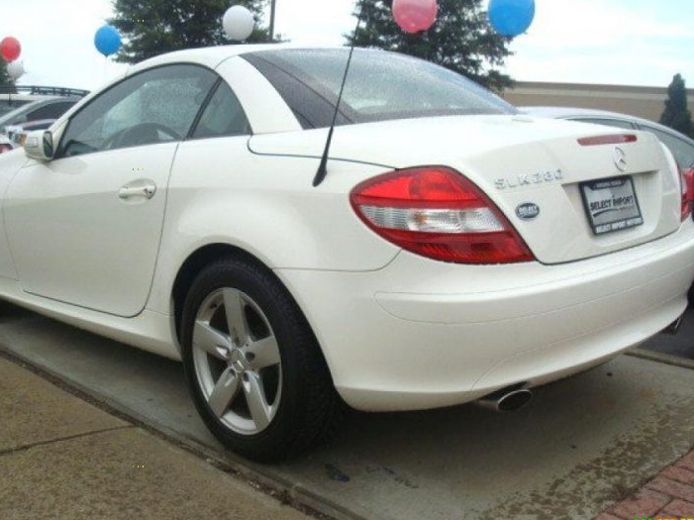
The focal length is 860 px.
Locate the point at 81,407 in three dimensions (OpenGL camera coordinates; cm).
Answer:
(-112, -62, -361)

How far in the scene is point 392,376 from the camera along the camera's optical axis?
2.63 meters

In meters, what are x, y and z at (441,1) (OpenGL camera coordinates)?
(3.11, 8.54, -28.67)

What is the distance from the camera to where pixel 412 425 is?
3.40 metres

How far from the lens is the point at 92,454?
312 cm

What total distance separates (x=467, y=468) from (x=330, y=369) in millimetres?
677

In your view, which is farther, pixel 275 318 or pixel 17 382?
pixel 17 382

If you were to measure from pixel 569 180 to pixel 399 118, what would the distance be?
2.27 ft

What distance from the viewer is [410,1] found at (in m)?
12.0

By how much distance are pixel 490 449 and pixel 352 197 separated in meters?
1.15

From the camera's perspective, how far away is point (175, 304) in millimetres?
3377

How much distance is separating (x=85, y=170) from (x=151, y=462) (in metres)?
1.46

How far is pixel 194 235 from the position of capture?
3139 millimetres

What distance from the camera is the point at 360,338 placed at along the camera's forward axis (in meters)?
2.62

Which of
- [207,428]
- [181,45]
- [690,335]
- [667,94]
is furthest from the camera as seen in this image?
[667,94]

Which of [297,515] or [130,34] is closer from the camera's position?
[297,515]

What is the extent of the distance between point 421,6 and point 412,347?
1014cm

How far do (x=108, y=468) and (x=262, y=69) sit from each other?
1.59m

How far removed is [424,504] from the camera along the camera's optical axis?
110 inches

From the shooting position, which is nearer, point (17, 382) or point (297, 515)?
point (297, 515)

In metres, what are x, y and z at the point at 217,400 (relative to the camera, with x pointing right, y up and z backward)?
(-0.47, -0.51, -3.13)

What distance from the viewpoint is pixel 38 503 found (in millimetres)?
2731

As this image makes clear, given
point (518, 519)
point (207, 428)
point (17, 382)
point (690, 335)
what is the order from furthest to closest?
point (690, 335) → point (17, 382) → point (207, 428) → point (518, 519)
